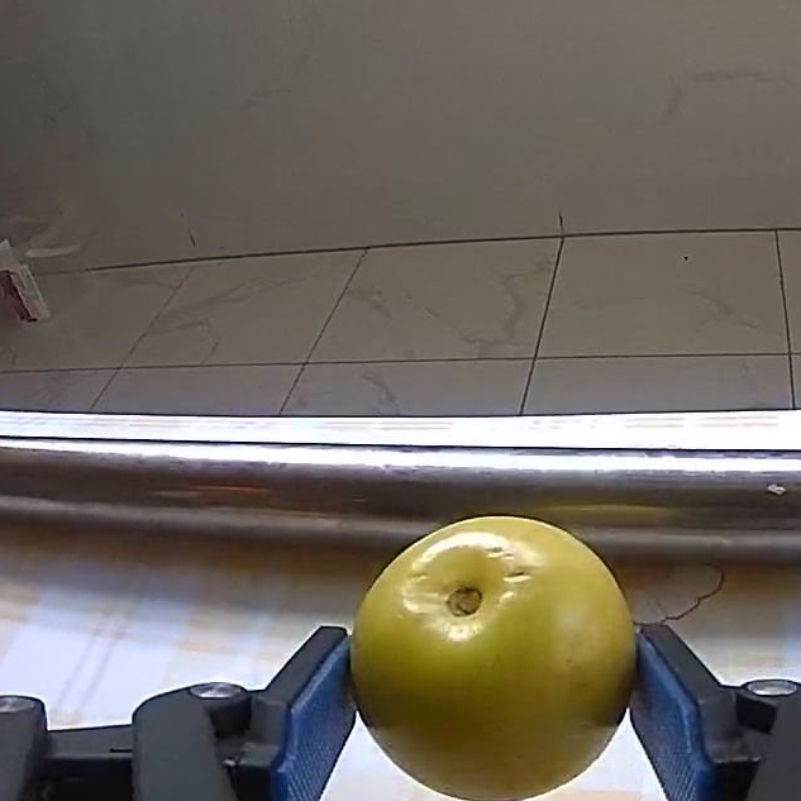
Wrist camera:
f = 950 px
The estimated depth of the yellow-green fruit near (496, 632) from the camera is 0.12 meters.
The estimated width of the yellow-green fruit near (496, 632) is 0.04 meters.
